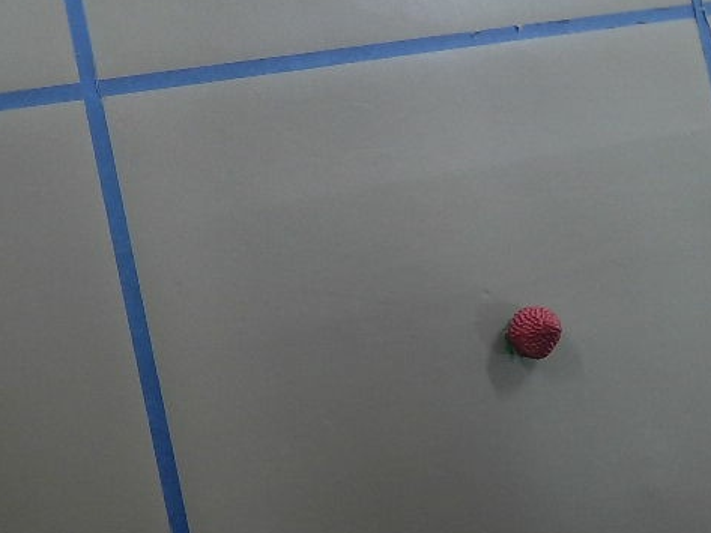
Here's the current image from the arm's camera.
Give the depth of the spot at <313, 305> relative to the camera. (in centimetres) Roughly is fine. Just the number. 40
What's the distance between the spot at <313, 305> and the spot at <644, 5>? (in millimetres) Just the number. 300
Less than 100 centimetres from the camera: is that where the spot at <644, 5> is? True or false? true
